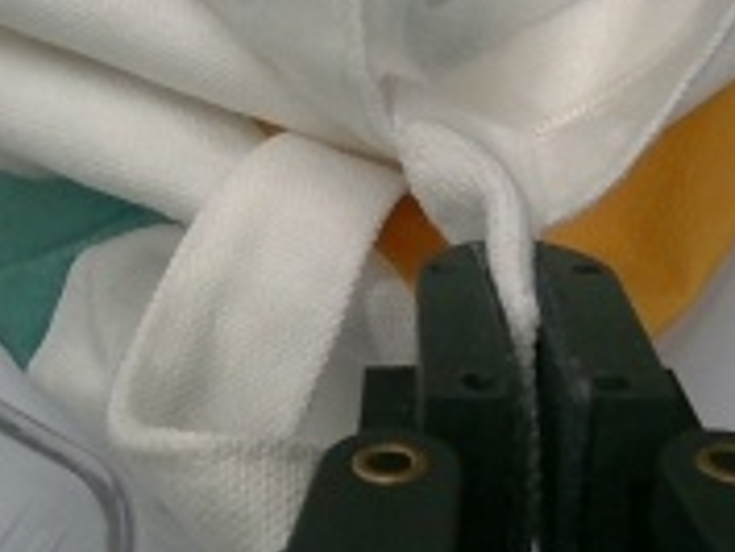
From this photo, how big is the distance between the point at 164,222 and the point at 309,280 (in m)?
0.048

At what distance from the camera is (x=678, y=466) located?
7.0 centimetres

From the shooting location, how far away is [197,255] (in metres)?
0.124

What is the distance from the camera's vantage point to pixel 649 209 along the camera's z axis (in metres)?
0.146

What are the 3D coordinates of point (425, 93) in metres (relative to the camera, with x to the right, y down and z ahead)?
(0.010, -0.030, 0.146)

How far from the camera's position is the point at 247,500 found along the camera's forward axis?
0.109 metres

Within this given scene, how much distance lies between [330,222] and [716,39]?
0.221 feet

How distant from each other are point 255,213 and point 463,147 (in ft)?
0.100

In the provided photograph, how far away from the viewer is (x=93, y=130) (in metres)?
0.149

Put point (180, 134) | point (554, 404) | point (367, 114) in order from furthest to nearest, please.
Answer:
point (180, 134) → point (367, 114) → point (554, 404)

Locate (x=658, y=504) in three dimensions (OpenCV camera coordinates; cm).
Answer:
(2.3, 1.8, 7.0)

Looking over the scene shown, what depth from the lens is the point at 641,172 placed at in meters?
0.148

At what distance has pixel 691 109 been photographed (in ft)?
0.489

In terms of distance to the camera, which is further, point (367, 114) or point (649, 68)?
point (649, 68)

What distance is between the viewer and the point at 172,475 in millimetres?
113

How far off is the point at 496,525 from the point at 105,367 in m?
0.091

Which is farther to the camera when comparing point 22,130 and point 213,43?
point 22,130

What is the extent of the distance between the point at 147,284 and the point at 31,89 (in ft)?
0.123

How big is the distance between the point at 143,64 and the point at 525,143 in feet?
0.202

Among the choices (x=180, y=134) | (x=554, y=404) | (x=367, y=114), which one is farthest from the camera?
(x=180, y=134)

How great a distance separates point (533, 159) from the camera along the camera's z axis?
5.42 inches

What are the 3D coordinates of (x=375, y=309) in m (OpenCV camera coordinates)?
(0.002, 0.005, 0.147)

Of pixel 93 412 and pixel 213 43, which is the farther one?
pixel 93 412
